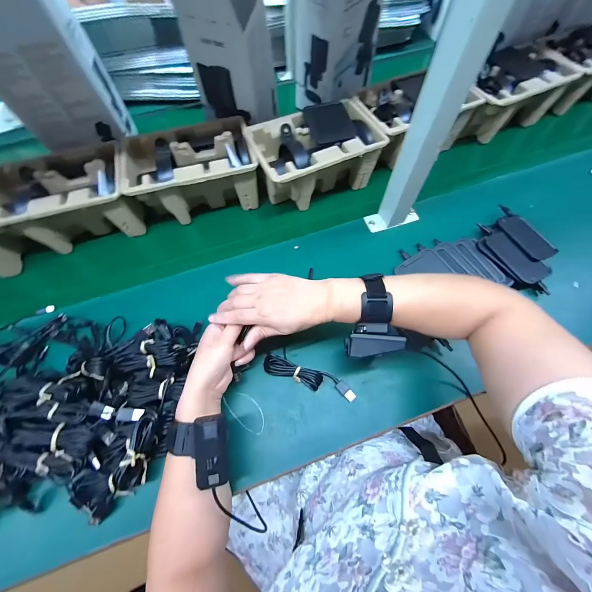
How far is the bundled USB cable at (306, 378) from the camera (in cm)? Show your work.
Endpoints: (263, 362), (356, 396)
Physical size ≈ 14.4 cm
Size in the image = sqrt((356 - 263)^2 + (396 - 362)^2) = 99 px
Focal length ≈ 270 px
Distance from the camera = focal length * physical size / size in the image = 270 * 14.4 / 99 = 39.3 cm
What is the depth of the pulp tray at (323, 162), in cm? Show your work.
Endpoints: (265, 184), (388, 136)
Physical size ≈ 25.2 cm
Size in the image = sqrt((388 - 265)^2 + (184 - 136)^2) = 132 px
Distance from the camera = focal length * physical size / size in the image = 270 * 25.2 / 132 = 51.5 cm
